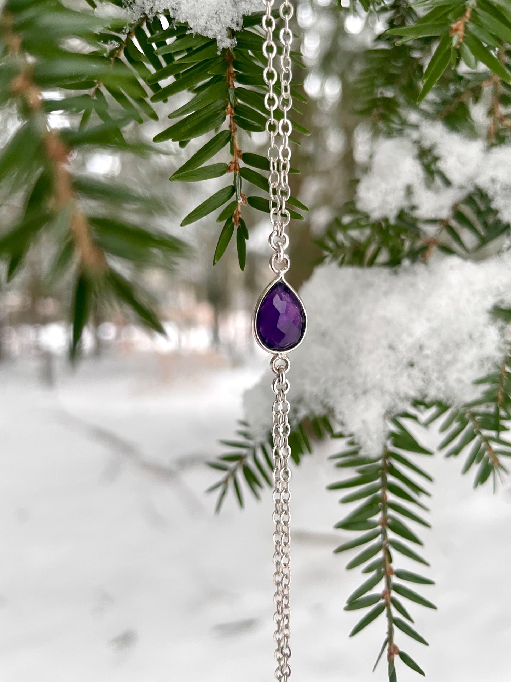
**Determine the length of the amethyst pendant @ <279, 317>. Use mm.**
approx. 13mm

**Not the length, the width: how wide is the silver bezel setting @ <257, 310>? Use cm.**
approx. 0.9cm

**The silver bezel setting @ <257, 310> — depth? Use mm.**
approx. 120mm

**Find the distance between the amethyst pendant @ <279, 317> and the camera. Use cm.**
approx. 11.9cm

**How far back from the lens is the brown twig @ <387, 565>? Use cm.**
approx. 11.8cm

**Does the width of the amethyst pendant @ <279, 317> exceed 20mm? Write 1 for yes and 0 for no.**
0

